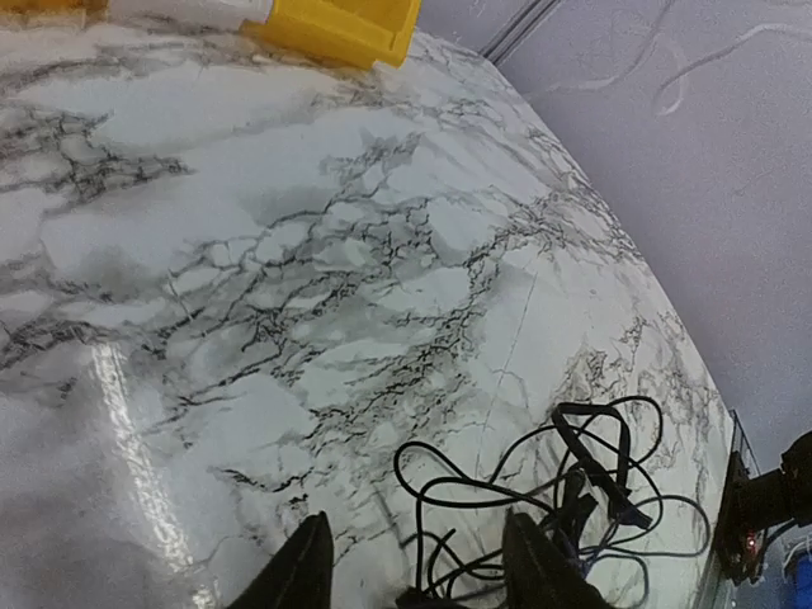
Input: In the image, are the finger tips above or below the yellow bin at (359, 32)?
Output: below
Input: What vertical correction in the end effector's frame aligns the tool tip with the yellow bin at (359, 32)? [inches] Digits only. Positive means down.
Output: -6.5
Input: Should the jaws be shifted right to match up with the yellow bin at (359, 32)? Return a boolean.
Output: false
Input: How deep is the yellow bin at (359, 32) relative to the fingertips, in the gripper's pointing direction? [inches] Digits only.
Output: 11.0
